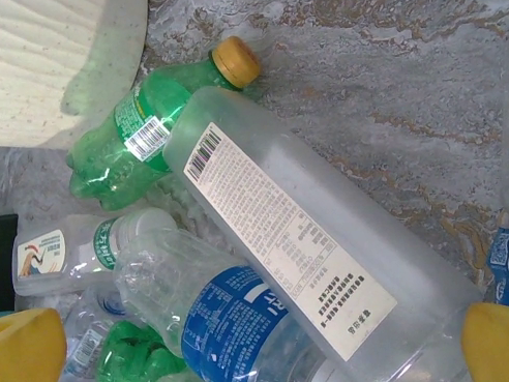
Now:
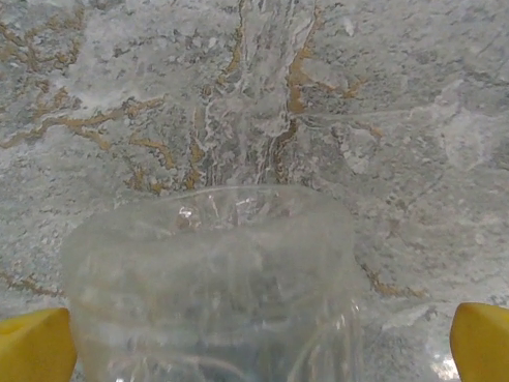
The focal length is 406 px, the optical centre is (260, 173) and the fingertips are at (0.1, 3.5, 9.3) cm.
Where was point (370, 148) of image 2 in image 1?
out of view
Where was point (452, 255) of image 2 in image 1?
out of view
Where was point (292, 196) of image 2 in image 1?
out of view
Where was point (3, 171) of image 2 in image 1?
[422, 56]
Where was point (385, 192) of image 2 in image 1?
out of view
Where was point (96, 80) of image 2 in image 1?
out of view
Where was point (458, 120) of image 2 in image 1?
out of view
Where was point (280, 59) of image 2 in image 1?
out of view
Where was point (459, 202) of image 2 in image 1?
out of view
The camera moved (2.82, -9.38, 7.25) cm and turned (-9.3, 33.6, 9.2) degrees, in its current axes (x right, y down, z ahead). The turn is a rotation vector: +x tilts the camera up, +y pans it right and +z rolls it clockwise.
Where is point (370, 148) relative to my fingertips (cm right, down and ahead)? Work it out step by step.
Same point in image 1: out of view, so can't triangulate
Depth by eye ≈ 11.4 cm
Right of the camera = (x - centre x) * depth / focal length = (370 - 260) * 11.4 / 406 = 3.1 cm
Down from the camera = (y - centre y) * depth / focal length = (148 - 173) * 11.4 / 406 = -0.7 cm
From the fingertips = (right, down, depth) - fingertips = (3.1, -0.7, 11.4) - (0.1, 3.5, 9.3) = (3.0, -4.2, 2.1) cm
Is that point where the fingertips would close? no
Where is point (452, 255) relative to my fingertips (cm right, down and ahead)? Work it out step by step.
Same point in image 1: out of view, so can't triangulate
Depth by eye ≈ 11.6 cm
Right of the camera = (x - centre x) * depth / focal length = (452 - 260) * 11.6 / 406 = 5.5 cm
Down from the camera = (y - centre y) * depth / focal length = (255 - 173) * 11.6 / 406 = 2.3 cm
From the fingertips = (right, down, depth) - fingertips = (5.5, 2.3, 11.6) - (0.1, 3.5, 9.3) = (5.4, -1.2, 2.3) cm
Is that point where the fingertips would close? no
